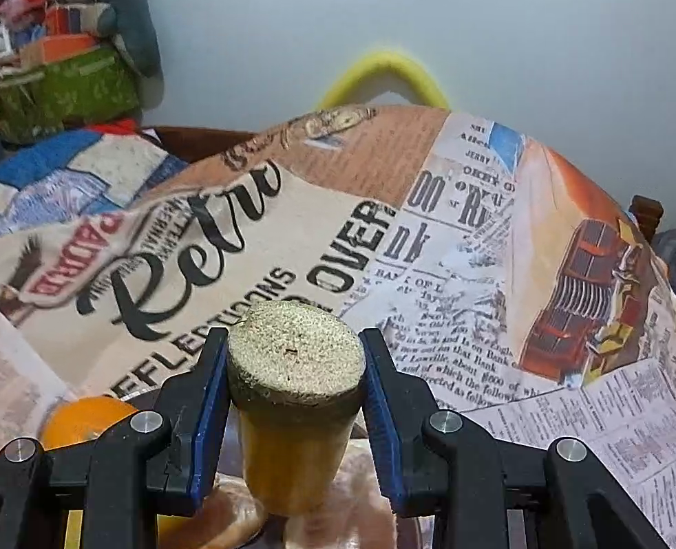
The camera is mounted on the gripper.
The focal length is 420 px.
> How much distance lies between point <398, 223> and point <149, 11>, point to point in m?
1.47 meters
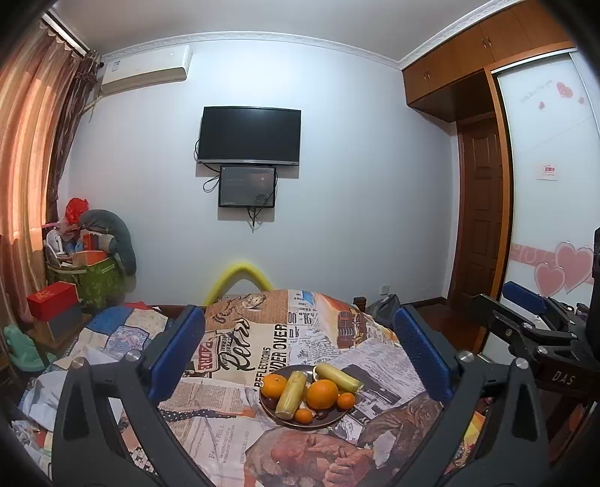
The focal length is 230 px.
> How much distance lies between point <246, 195> and point <360, 298>, point to point in m?
0.99 meters
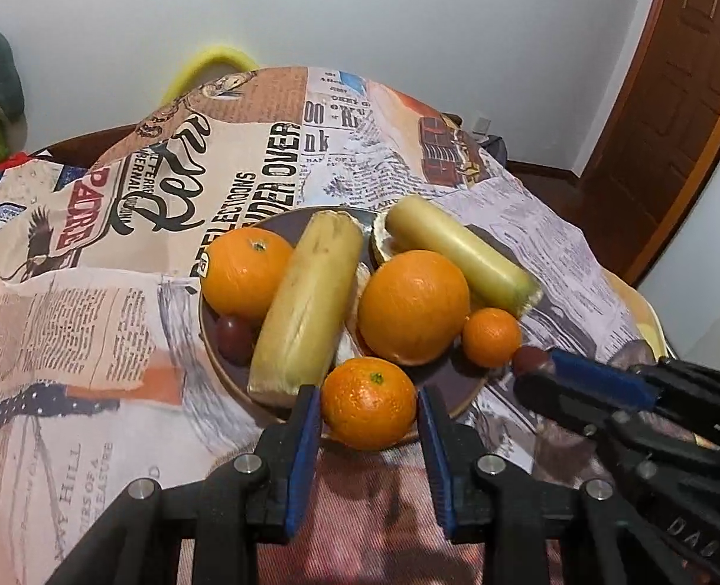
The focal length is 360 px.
> How much distance lies between point <673, 183> and point <428, 441>, point to point in m?
2.12 meters
